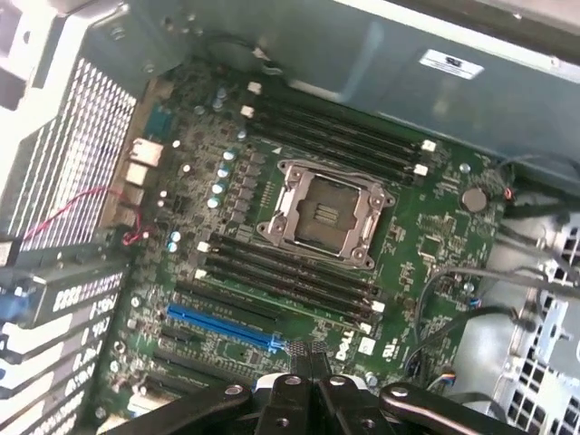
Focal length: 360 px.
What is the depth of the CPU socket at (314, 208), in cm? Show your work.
Actual size ≈ 8.5 cm
Endpoints: (279, 198), (375, 228)
Apparent size = √((375 - 279)² + (228 - 198)²) = 101 px
Distance = focal length · actual size / apparent size = 360 · 8.5 / 101 = 30.3 cm
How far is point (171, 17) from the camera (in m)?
0.218
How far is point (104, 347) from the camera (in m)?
0.308
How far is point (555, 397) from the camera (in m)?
0.273
